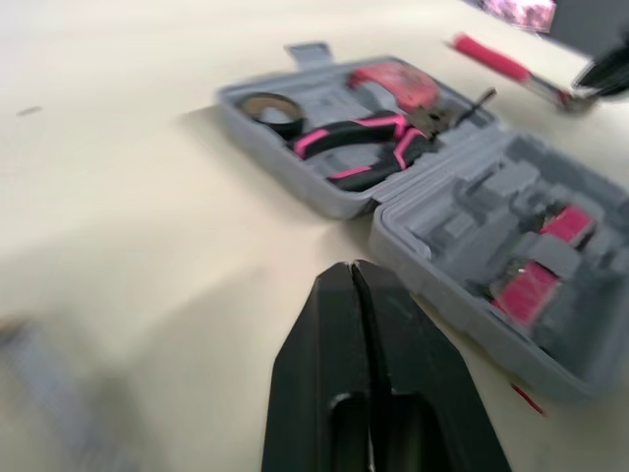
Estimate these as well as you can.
Looking at the spot at (x=428, y=93) and the spot at (x=369, y=136), the camera sits closer to the spot at (x=369, y=136).
Between the spot at (x=511, y=296) and the spot at (x=114, y=409), the distance is 15.6 cm.
By my estimate, the spot at (x=114, y=409) is 11.6 cm from the camera.
